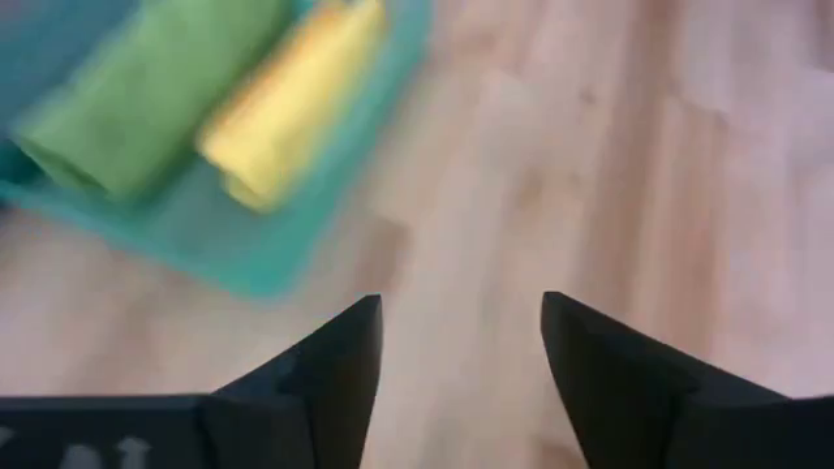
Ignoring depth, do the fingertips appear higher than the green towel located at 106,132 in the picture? no
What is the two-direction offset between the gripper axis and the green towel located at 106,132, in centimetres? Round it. 18 left, 3 up
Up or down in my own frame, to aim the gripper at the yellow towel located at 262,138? up
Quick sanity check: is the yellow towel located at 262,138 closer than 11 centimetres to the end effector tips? no
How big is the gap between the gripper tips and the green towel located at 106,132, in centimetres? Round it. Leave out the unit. 22
